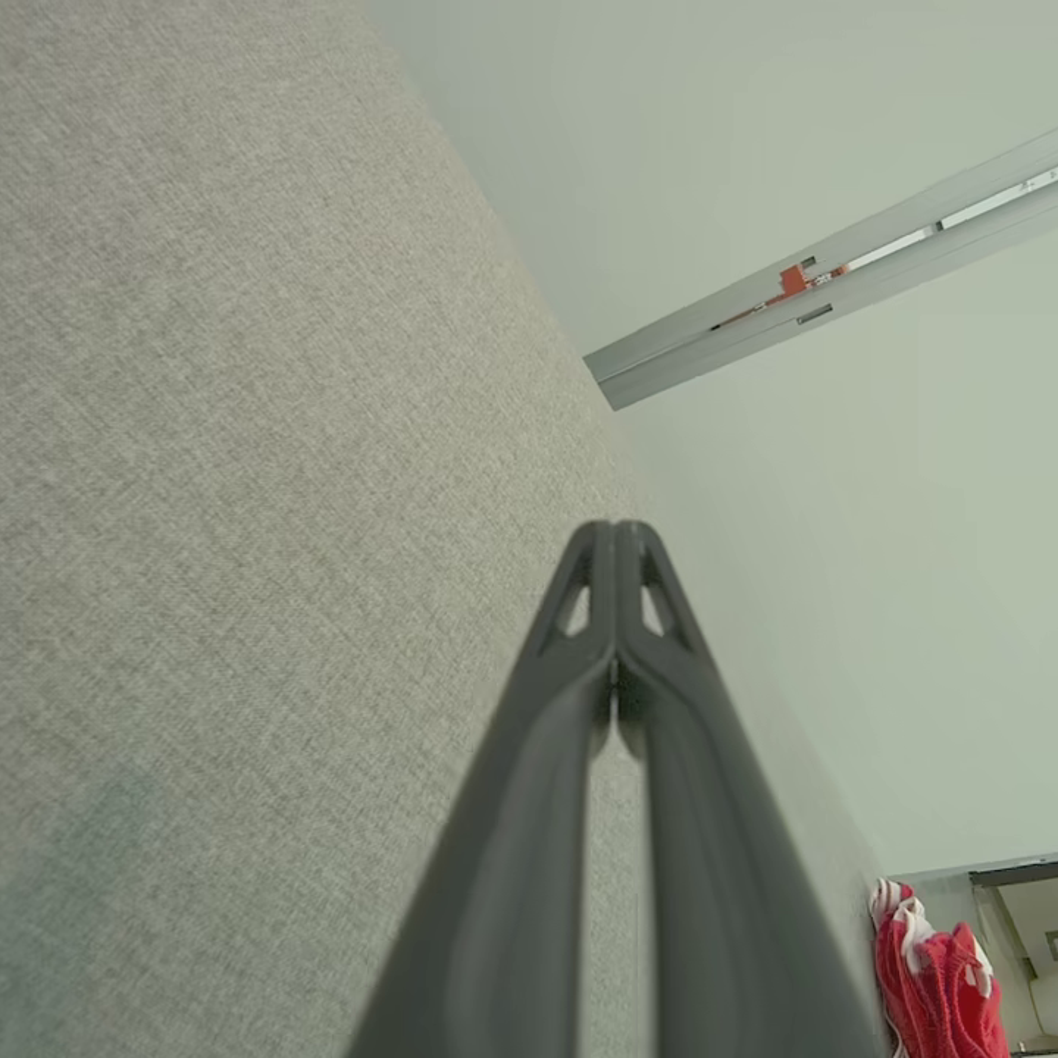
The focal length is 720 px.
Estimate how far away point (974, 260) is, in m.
0.650
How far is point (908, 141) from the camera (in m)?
0.607
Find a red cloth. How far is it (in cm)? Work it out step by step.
Pixel: (939, 989)
Edge pixels: (879, 979), (988, 962)
Apparent size = √((988 − 879)² + (979 − 962)²) = 110 px
True size ≈ 7.6 cm
Depth = focal length × true size ÷ apparent size = 720 × 7.6 ÷ 110 = 49.7 cm
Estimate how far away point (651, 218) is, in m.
0.682
